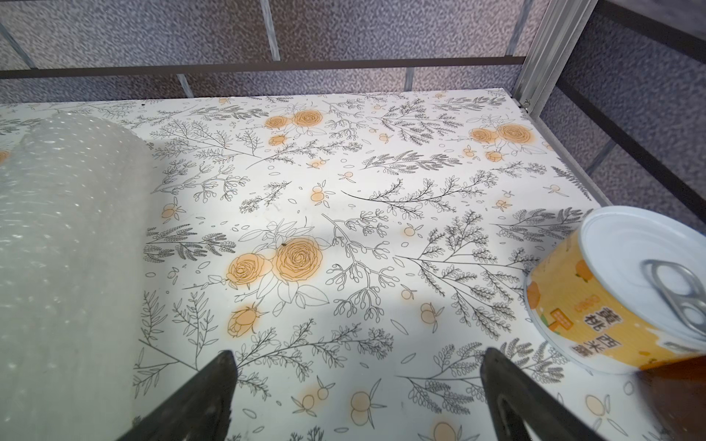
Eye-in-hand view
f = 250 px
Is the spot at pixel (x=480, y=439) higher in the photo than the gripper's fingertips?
No.
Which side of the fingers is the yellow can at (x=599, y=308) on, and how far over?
Right: 0.127 m.
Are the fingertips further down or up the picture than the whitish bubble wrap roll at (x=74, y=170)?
Down.
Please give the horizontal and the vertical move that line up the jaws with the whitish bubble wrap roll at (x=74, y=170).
Left: 0.194 m; up: 0.042 m.
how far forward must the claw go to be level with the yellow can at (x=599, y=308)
0.036 m.
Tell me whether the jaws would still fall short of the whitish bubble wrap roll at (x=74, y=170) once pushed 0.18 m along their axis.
No.
